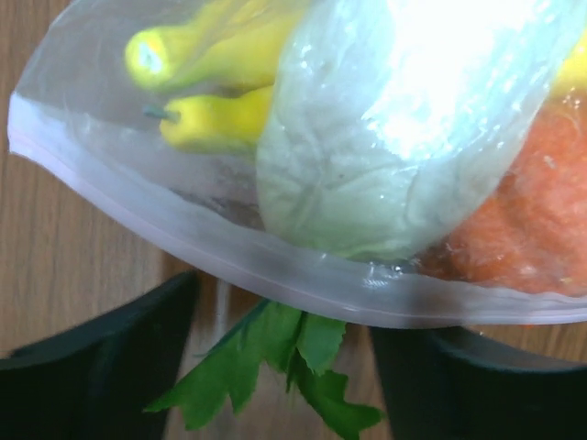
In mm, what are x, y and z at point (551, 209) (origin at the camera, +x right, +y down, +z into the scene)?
(60, -3, 84)

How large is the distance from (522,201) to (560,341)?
128 mm

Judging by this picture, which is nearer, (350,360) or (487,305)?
(487,305)

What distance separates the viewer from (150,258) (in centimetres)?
14.9

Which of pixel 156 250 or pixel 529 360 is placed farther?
pixel 156 250

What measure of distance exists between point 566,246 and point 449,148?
1.67 inches

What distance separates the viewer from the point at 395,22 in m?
0.07

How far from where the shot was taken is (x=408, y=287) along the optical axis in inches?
3.41

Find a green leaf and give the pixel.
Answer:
(276, 352)

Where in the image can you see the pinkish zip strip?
(184, 234)

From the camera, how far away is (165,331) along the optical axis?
11.4 cm

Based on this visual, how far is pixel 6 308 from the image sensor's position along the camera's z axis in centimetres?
14.7

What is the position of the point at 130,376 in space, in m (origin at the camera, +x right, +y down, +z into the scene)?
(-0.043, 0.039, 0.090)

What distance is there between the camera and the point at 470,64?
70 millimetres

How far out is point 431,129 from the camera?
71 millimetres

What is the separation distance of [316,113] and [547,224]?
0.06 metres

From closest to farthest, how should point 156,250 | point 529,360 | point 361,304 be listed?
point 529,360 < point 361,304 < point 156,250

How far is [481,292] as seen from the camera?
0.298ft

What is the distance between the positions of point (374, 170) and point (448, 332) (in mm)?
46
